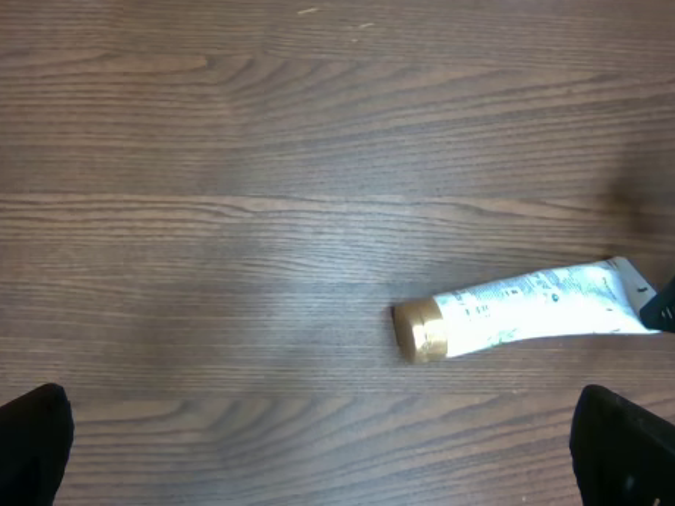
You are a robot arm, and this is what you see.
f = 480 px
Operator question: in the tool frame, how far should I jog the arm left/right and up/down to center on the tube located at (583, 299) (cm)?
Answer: 20.7 cm right, 12.6 cm down
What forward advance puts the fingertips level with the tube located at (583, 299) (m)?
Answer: around 0.236 m
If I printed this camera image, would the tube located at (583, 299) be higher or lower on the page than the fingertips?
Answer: higher
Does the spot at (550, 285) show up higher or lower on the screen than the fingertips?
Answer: higher
